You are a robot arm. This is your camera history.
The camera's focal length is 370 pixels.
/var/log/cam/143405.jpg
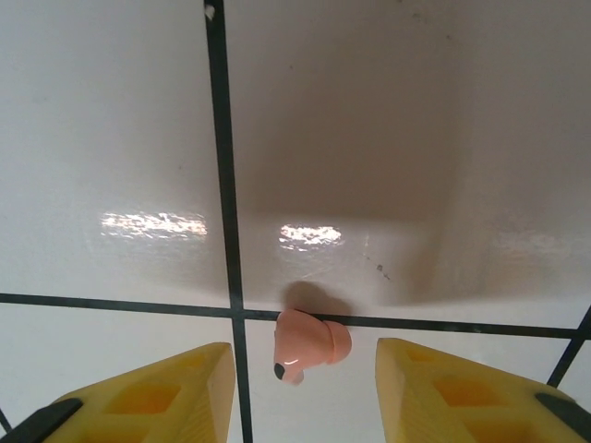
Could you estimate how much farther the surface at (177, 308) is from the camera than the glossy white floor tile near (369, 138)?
Approximately 29 mm.
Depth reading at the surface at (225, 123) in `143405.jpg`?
Approximately 80 mm.
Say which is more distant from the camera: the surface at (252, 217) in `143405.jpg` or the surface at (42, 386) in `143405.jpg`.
The surface at (42, 386) in `143405.jpg`.
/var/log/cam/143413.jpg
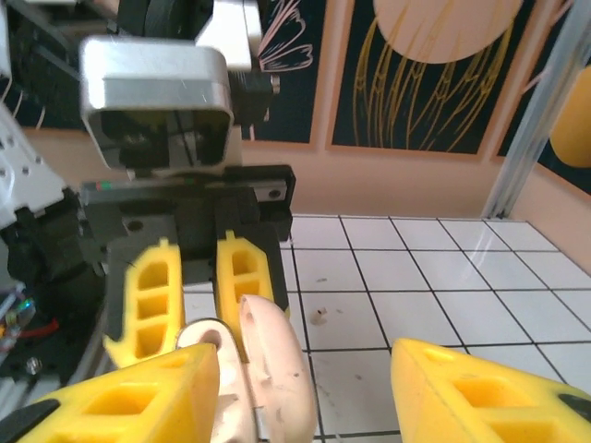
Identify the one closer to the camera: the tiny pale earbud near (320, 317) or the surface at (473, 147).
The tiny pale earbud near (320, 317).
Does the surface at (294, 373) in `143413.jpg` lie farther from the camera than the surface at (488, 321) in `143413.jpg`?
Nope.
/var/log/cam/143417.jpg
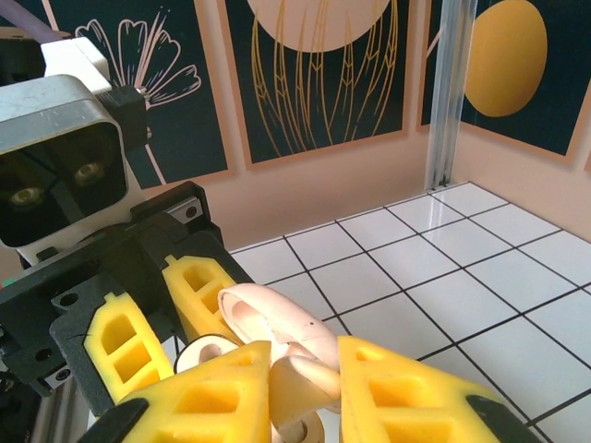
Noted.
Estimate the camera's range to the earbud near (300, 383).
Approximately 90 mm.
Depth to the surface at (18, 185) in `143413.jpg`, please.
Approximately 338 mm.
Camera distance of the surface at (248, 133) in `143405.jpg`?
Approximately 81 mm.
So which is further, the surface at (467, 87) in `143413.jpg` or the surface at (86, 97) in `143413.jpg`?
The surface at (467, 87) in `143413.jpg`.
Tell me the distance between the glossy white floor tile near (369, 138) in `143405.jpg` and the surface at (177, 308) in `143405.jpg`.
Approximately 74 mm.
